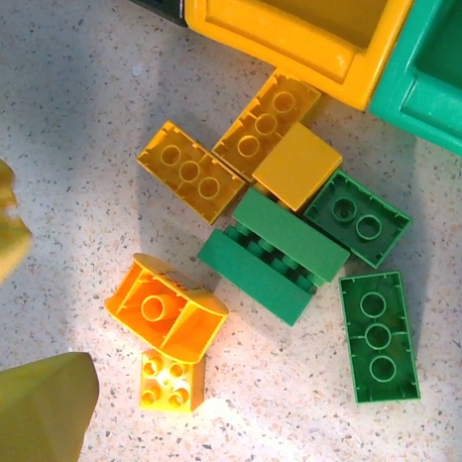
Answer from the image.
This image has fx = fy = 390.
If this photo is mirrored horizontally, which side of the yellow brick at (302, 162) will the green brick at (384, 365) be on, left or right? left
With x increasing rightward, is the step dx from the image centre to the green brick at (384, 365) positive? yes
If the photo is rotated 90 degrees clockwise, which ends up farther right: the green brick at (384, 365) or the yellow brick at (302, 162)? the yellow brick
Picture a shutter sliding up over the image from the bottom. Which gets covered first: the green brick at (384, 365) or the yellow brick at (302, 162)? the green brick
Would a person facing the camera need to reach to their left to get the yellow brick at (302, 162)? yes
